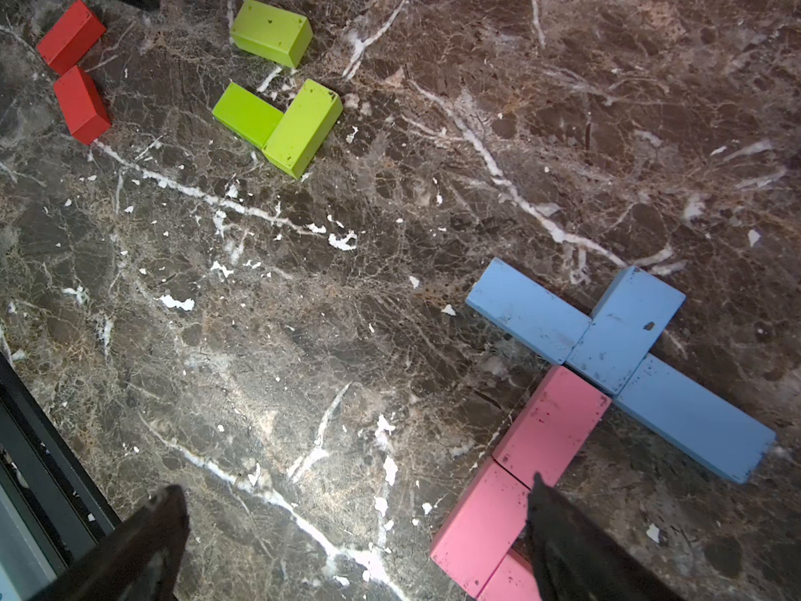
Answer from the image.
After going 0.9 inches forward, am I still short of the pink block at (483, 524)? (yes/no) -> Yes
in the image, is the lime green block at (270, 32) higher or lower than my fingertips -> Higher
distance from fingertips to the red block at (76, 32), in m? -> 0.441 metres
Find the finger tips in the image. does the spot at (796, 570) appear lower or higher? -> Lower
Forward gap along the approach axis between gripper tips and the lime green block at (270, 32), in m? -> 0.257 metres
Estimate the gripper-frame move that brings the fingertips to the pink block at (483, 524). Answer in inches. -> 2.7 inches right, 3.5 inches down, 2.0 inches forward
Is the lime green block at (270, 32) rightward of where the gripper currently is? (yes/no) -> No
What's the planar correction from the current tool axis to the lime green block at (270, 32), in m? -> 0.067 metres left, 0.149 metres up
